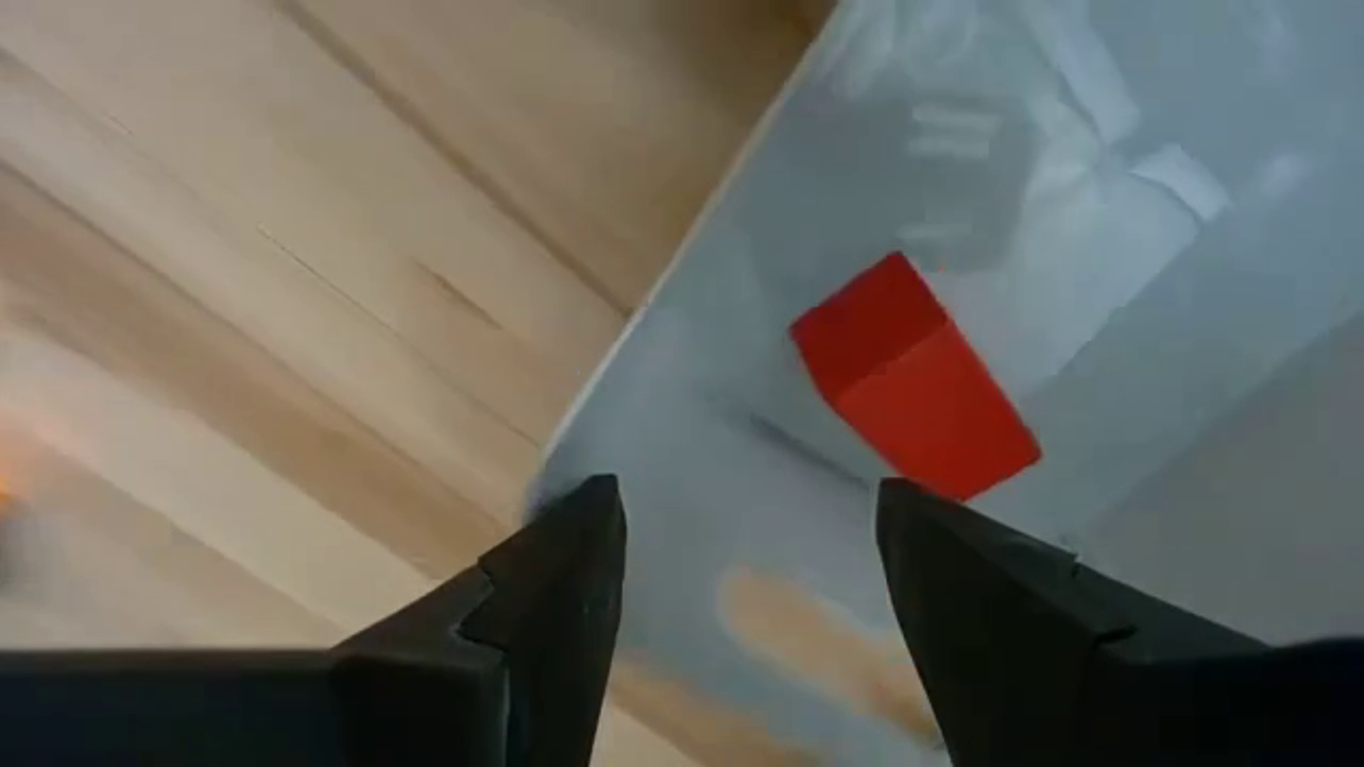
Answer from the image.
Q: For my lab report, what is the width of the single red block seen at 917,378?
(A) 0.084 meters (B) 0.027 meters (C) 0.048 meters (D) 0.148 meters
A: (B) 0.027 meters
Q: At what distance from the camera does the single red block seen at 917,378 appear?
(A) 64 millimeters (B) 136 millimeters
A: (B) 136 millimeters
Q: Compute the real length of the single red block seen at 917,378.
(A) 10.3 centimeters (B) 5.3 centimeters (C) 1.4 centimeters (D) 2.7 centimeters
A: (B) 5.3 centimeters
